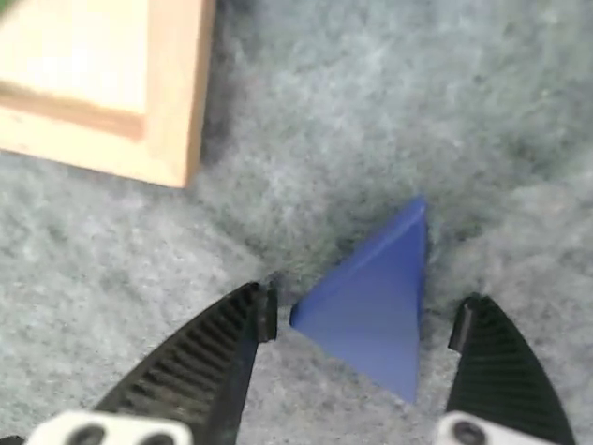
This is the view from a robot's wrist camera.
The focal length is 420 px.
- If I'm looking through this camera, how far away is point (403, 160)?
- Looks like 10.0 cm.
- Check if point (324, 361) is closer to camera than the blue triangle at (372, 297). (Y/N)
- N
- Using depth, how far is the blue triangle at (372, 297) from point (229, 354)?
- 4.1 cm or so.
